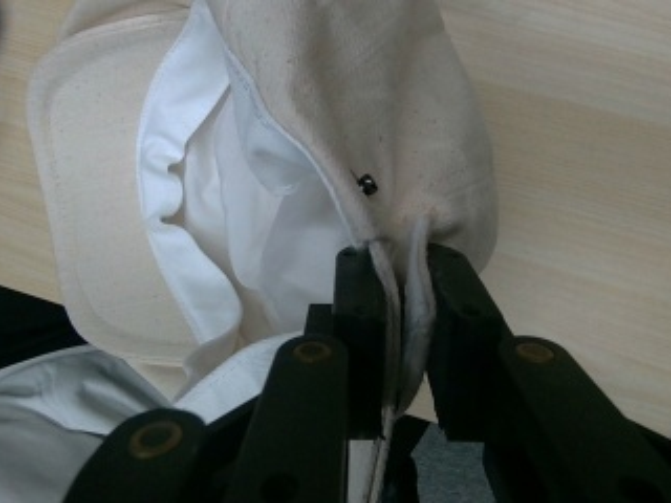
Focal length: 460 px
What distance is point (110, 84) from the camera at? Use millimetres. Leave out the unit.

235

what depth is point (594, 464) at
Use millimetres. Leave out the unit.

48

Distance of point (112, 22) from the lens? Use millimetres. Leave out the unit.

224

